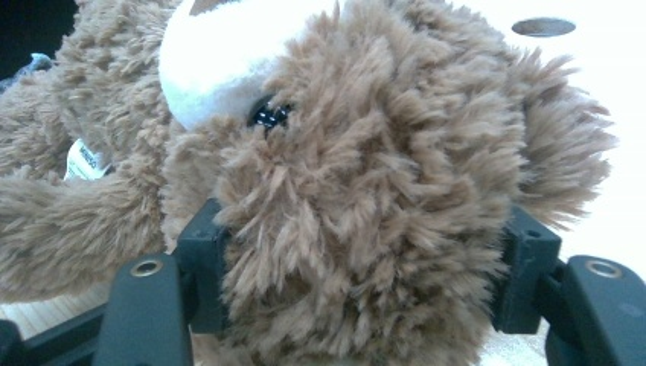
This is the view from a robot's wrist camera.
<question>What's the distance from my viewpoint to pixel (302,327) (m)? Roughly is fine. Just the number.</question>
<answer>0.07</answer>
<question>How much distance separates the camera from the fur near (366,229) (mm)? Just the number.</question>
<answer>63</answer>
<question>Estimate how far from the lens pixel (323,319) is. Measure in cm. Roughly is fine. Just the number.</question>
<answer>7</answer>
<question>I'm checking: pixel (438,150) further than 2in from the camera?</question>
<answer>Yes</answer>
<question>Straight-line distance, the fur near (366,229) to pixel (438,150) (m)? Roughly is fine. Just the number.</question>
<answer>0.02</answer>
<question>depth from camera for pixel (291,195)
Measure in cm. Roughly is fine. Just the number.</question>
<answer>7</answer>
